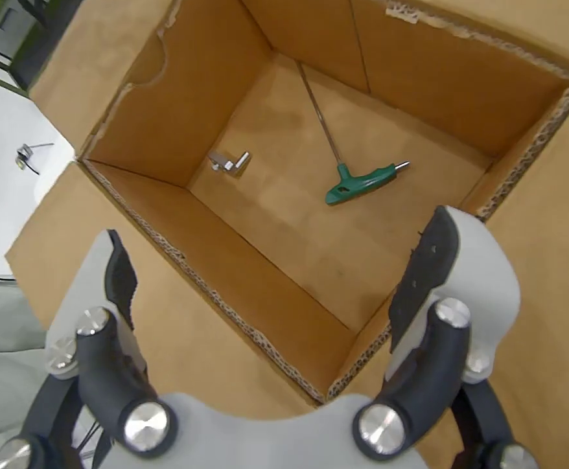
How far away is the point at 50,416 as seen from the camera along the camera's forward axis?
71 mm

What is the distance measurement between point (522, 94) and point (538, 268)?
0.12 metres

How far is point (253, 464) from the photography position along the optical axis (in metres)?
0.06

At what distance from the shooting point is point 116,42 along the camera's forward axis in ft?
0.90

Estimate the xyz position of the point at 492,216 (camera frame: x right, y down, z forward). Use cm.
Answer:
(10.7, -0.9, 15.8)

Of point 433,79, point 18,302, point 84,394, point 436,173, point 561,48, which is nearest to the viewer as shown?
point 84,394

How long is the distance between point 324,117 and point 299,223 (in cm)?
12.7

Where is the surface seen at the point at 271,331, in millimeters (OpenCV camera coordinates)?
(-11, 69, 224)

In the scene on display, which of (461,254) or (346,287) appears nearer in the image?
(461,254)

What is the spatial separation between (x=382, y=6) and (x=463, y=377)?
21.7 cm

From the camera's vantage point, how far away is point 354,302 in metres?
0.33

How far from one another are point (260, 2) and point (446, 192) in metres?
0.26

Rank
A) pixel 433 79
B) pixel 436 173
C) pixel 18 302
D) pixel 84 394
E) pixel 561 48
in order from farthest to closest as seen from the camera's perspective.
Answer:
pixel 18 302
pixel 436 173
pixel 433 79
pixel 561 48
pixel 84 394

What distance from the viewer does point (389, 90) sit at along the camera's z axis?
29.7cm

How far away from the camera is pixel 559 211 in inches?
5.55

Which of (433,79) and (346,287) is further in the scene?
(346,287)

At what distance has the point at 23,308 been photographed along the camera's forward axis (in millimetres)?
623

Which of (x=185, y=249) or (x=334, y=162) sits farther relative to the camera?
(x=334, y=162)

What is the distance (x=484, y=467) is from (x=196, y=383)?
0.18 m

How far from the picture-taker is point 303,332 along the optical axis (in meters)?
0.26

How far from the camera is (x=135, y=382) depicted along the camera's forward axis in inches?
2.75

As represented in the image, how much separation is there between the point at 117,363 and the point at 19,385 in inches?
29.68

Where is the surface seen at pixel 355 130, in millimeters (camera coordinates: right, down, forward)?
(77, -116, 340)
